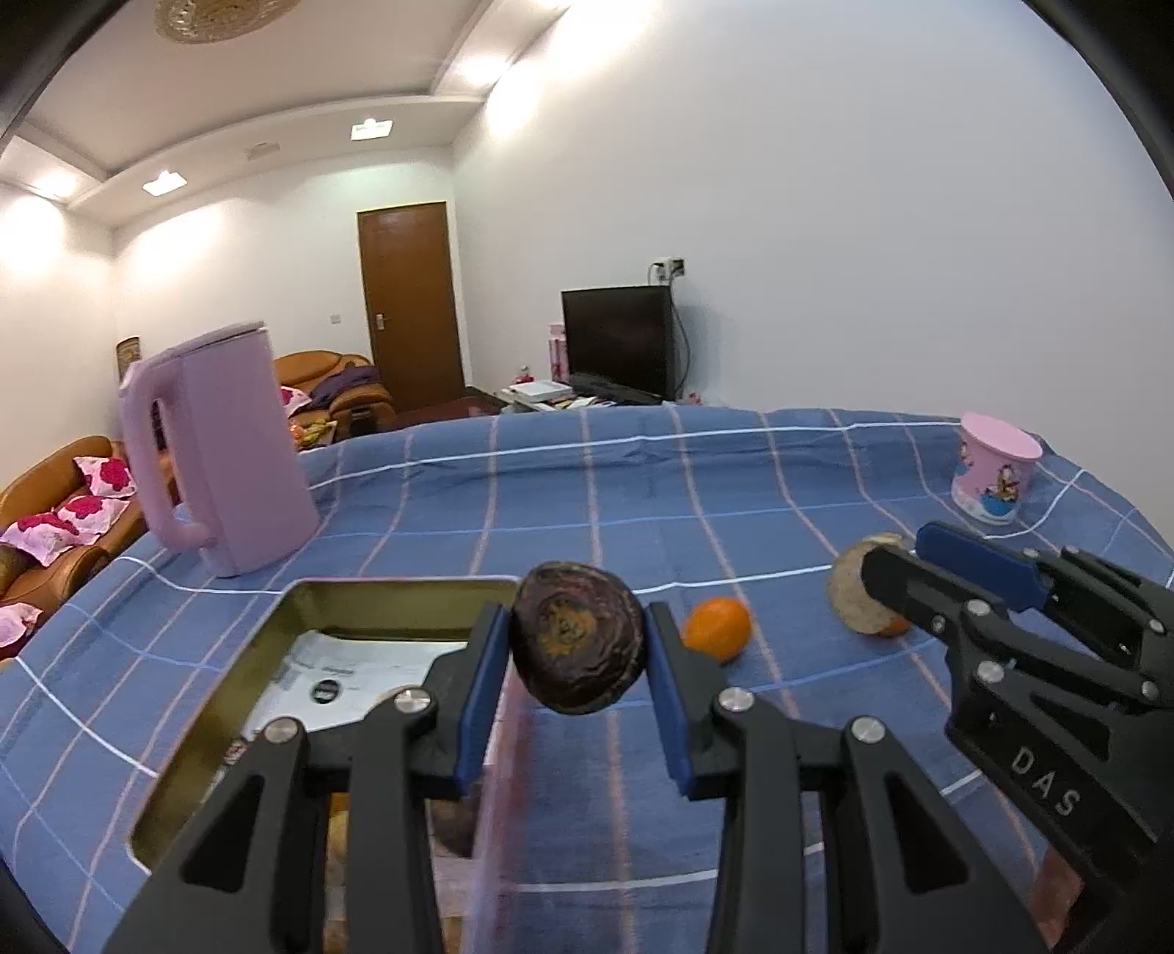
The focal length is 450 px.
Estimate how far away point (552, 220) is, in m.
2.219
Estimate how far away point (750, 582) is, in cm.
27.7
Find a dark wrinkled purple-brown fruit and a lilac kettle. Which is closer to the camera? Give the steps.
Dark wrinkled purple-brown fruit: at (578, 646), depth: about 10.6 cm
Lilac kettle: at (221, 456), depth: about 29.0 cm
Depths: 10.6 < 29.0
Closer to the camera: dark wrinkled purple-brown fruit
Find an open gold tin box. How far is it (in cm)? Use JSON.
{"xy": [221, 723], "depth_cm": 14.7}
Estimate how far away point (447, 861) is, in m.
0.127
